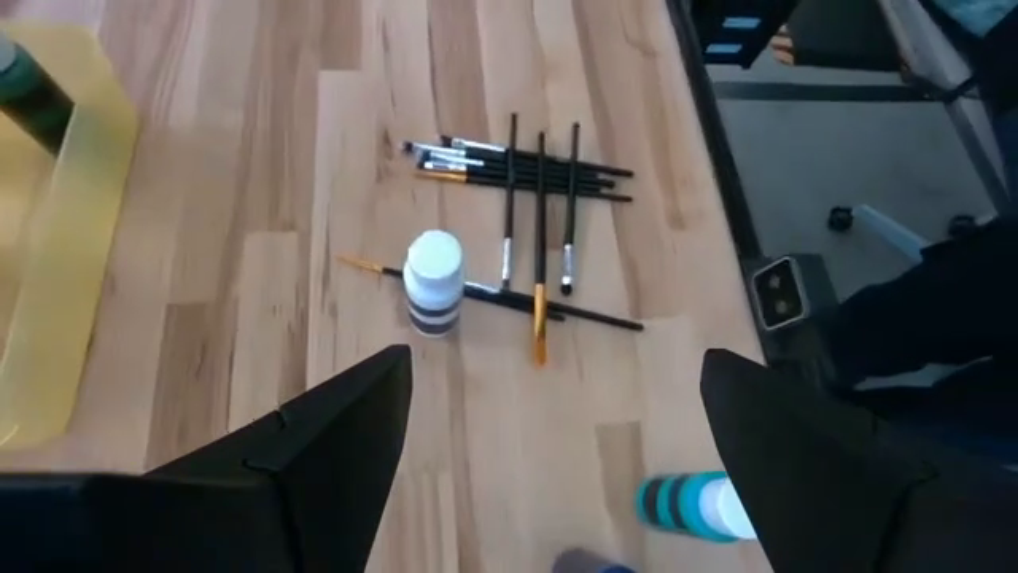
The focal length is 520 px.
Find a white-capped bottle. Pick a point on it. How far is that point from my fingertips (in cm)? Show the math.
Where the fingertips would meet: pixel (560, 381), depth ~ 11.0 cm
White-capped bottle: pixel (433, 269), depth ~ 25.4 cm
Forward = object depth - fingertip depth = 25.4 - 11.0 = 14.4 cm
Right of the fingertips ~ -4.9 cm
Down from the fingertips ~ -2.9 cm
Distance = sqrt(forward**2 + right**2 + down**2) = sqrt(14.4**2 + (-4.9)**2 + (-2.9)**2) = 15.5 cm
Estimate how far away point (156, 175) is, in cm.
35.7
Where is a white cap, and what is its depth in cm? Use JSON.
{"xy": [722, 510], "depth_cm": 23.4}
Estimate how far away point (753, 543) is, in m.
0.325
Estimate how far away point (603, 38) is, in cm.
46.1
